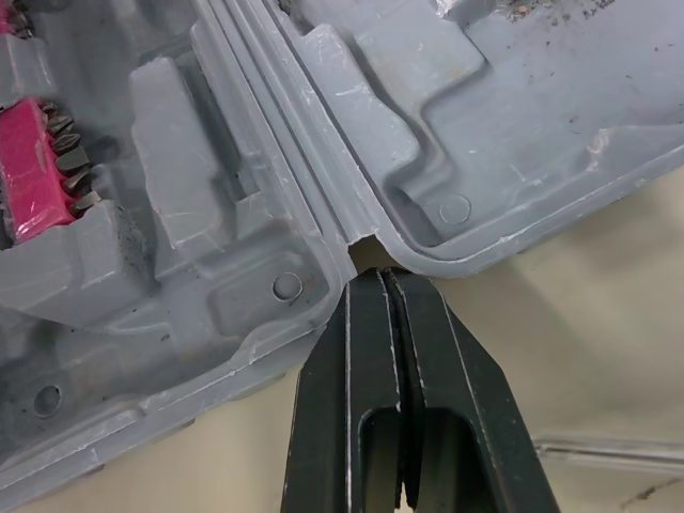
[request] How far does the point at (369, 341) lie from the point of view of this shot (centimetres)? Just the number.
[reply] 6.6
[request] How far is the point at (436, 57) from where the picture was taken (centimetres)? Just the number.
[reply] 11.5
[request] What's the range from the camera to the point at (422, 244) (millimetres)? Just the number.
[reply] 101
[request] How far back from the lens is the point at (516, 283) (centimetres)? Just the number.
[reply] 10.7
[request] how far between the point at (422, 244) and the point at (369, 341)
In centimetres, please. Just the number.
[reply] 4.1
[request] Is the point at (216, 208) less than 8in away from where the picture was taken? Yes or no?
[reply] yes
